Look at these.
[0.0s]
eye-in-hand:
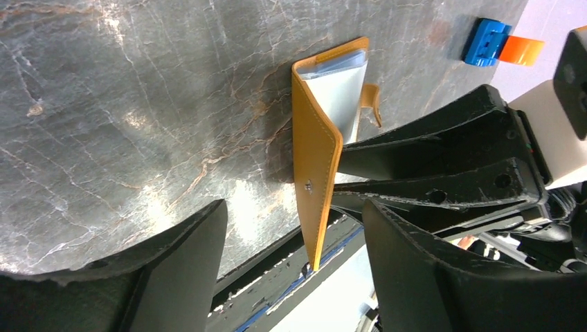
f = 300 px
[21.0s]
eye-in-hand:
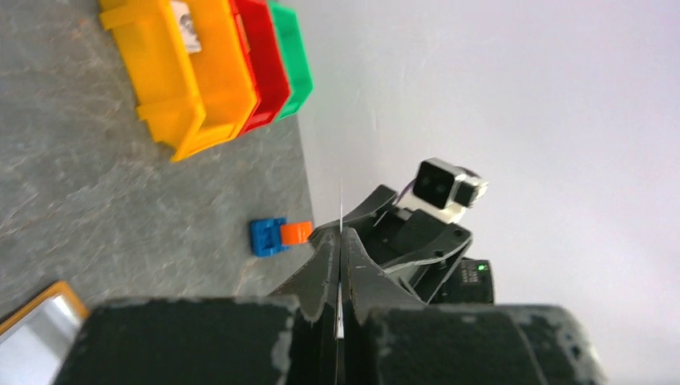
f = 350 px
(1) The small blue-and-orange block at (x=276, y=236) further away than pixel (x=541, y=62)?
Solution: Nope.
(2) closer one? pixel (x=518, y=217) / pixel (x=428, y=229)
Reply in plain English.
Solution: It looks like pixel (x=428, y=229) is nearer.
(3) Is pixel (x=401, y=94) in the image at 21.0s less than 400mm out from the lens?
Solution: Nope.
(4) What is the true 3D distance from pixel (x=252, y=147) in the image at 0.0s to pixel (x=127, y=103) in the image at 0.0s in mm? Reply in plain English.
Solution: Close to 82mm.
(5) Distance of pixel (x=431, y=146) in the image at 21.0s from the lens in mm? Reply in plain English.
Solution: It's roughly 731mm from the lens.
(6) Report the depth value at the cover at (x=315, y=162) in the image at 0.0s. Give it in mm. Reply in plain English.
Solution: It's roughly 169mm from the lens.
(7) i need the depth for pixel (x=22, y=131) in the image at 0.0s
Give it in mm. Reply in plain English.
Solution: 105mm.
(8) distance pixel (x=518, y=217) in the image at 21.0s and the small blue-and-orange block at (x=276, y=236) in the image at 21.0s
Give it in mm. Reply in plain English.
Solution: Somewhere around 487mm.
